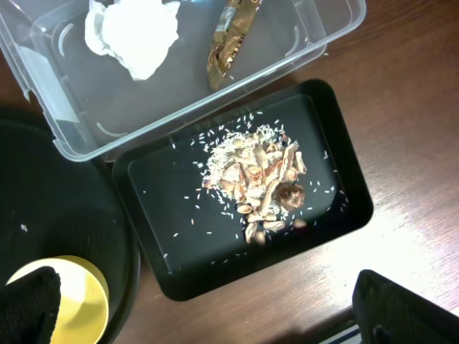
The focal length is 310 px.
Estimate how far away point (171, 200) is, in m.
0.392
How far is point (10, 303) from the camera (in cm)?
7.2
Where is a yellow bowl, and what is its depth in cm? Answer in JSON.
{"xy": [85, 292], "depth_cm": 38.8}
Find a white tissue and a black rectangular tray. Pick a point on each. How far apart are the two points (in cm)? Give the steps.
White tissue: at (132, 27), depth ~ 31.3 cm
Black rectangular tray: at (200, 254), depth ~ 39.9 cm
Offset across the image ~ 26.2 cm
Depth offset = 39.9 - 31.3 = 8.6 cm
Distance = sqrt(offset across the image**2 + depth offset**2) = sqrt(26.2**2 + 8.6**2) = 27.6 cm
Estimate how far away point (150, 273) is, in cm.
39.9
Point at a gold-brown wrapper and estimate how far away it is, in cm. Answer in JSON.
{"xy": [238, 14], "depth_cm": 35.3}
